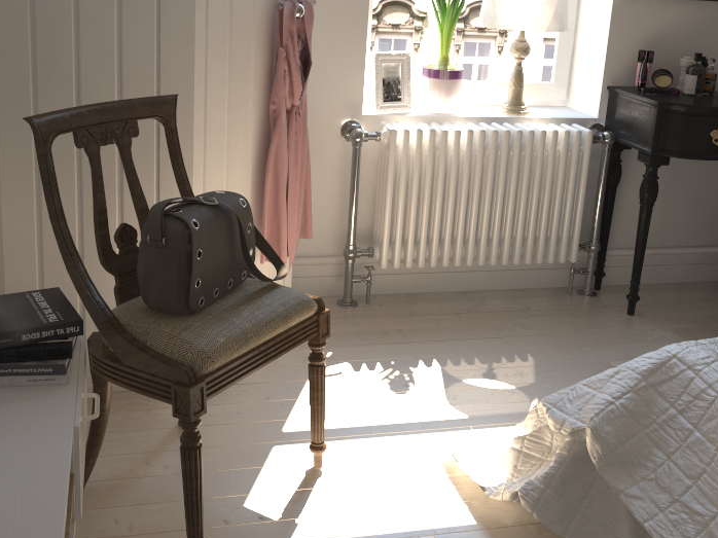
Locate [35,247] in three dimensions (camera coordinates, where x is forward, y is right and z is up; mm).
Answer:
(2476, -881, 60)

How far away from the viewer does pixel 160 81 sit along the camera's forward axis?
7.89ft

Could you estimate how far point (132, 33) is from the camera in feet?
7.68

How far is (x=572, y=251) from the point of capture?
3.48 metres

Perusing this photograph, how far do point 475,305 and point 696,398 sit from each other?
1.62m

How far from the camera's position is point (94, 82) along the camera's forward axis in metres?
2.36

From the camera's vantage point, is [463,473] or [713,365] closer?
[713,365]

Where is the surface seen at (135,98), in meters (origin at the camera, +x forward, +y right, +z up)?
(2.19, -0.55, 0.42)

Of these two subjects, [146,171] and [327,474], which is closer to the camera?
[327,474]

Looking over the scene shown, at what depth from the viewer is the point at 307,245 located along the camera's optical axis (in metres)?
3.37

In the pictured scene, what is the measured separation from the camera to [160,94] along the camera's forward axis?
7.92 ft

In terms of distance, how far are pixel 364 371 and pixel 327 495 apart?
0.68m

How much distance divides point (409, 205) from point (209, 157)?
929mm

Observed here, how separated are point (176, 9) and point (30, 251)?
77cm

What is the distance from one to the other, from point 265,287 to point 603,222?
6.12 feet

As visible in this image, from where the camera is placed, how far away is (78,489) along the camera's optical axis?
1.67 meters

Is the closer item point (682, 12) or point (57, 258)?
point (57, 258)

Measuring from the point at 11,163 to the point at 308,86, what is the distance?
113 centimetres

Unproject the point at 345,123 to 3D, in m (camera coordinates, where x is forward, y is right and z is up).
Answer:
(3.24, -0.05, 0.52)

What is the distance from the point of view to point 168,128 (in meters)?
2.26

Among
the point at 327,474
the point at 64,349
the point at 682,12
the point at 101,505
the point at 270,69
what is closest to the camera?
the point at 64,349

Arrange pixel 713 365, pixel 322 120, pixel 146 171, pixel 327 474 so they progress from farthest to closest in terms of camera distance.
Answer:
pixel 322 120
pixel 146 171
pixel 327 474
pixel 713 365

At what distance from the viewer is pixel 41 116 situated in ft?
6.35
